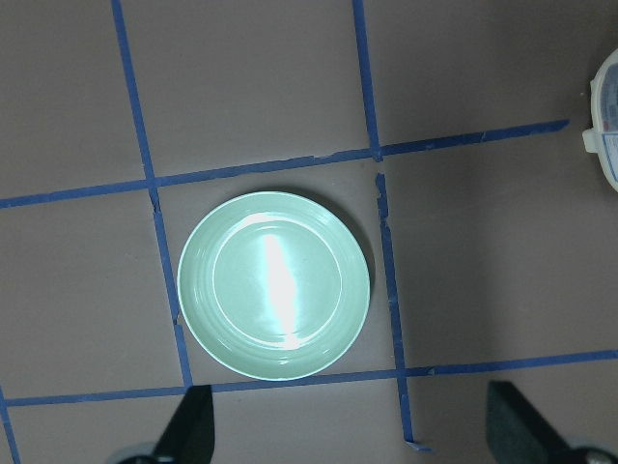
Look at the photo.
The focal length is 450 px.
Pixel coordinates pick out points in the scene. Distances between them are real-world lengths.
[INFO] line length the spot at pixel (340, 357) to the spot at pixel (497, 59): 344 mm
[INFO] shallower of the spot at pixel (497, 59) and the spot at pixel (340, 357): The spot at pixel (497, 59)
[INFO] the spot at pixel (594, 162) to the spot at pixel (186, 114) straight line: 412 mm
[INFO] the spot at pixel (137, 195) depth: 487 mm
